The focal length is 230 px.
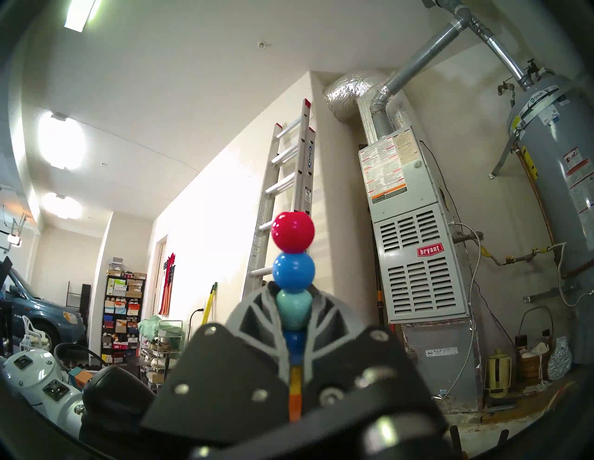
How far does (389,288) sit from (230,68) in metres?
2.25

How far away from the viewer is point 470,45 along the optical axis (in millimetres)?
1637

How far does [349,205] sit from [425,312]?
3.208 feet

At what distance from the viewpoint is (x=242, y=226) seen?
210.8 cm

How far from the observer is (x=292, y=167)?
1759 mm

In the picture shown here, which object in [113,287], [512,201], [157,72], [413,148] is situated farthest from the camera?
[113,287]

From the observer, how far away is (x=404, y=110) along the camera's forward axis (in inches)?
57.23

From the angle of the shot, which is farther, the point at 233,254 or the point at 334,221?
the point at 233,254

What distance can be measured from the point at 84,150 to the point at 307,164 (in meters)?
3.36

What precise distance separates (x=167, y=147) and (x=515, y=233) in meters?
3.70

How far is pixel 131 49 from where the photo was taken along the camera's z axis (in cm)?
162.0

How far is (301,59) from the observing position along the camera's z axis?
1920mm

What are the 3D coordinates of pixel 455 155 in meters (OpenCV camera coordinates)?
(1.287, -0.552, 1.639)

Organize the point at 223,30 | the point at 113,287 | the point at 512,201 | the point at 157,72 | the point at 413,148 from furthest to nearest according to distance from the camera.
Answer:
1. the point at 113,287
2. the point at 157,72
3. the point at 223,30
4. the point at 512,201
5. the point at 413,148

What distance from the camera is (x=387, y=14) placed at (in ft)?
4.95

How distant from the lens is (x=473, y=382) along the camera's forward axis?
31.61 inches

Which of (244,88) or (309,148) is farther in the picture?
(244,88)

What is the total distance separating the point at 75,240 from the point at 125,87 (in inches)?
197.43

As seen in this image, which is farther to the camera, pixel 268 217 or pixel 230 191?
pixel 230 191

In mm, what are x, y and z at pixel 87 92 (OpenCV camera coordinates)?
(-2210, -1424, 1898)

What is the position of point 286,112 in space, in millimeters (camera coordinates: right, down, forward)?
(-68, -1079, 2100)

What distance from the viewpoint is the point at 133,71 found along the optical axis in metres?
1.83

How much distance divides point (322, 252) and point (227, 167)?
6.204ft
